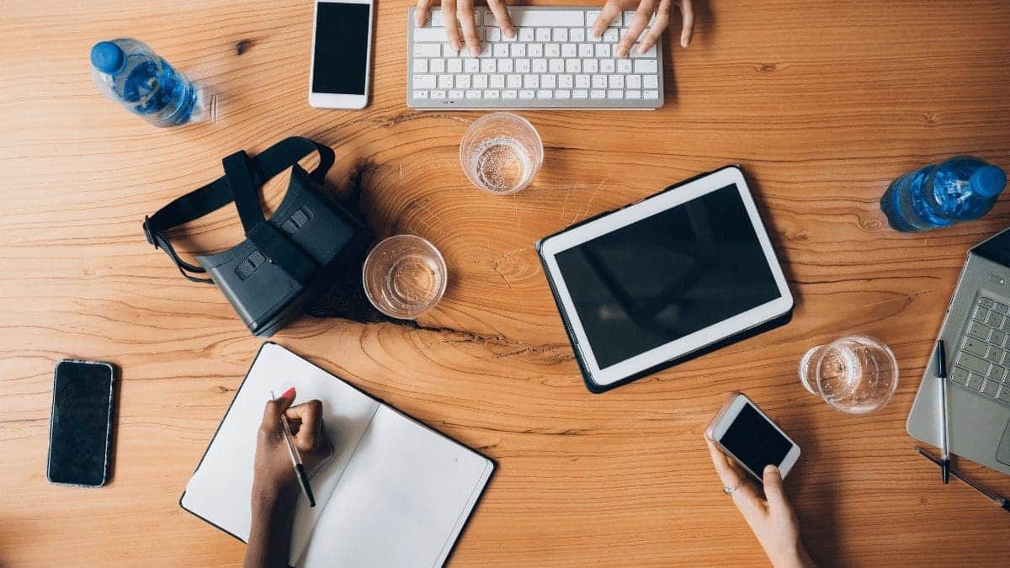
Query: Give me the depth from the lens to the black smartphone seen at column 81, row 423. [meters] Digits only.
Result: 0.821
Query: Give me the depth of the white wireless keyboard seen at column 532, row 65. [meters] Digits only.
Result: 0.818
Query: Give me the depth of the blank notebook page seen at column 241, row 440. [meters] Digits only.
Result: 0.819
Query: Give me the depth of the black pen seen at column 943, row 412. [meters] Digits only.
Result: 0.805
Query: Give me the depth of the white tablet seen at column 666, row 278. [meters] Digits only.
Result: 0.792
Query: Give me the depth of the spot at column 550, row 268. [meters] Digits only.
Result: 0.800
